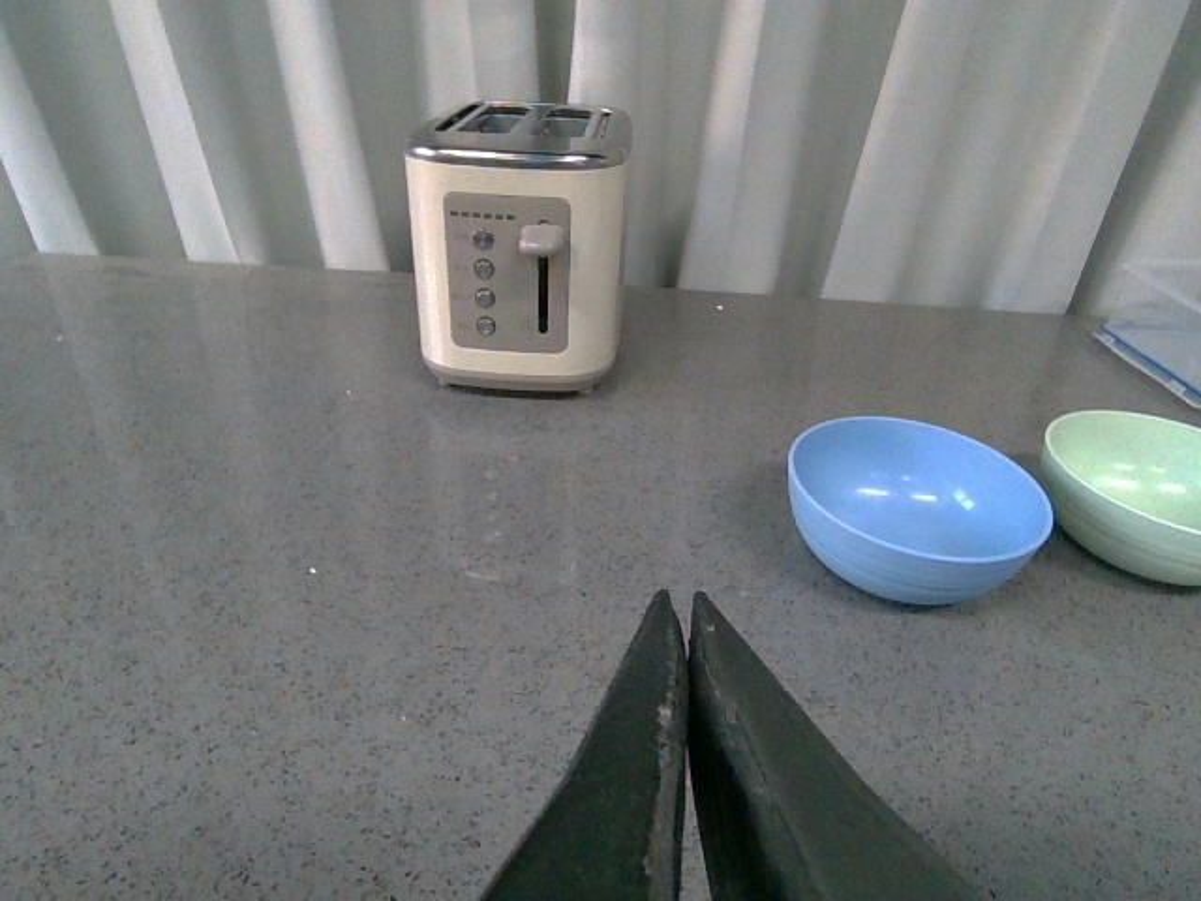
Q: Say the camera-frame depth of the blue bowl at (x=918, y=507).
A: ~0.442m
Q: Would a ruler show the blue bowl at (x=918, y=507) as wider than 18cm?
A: no
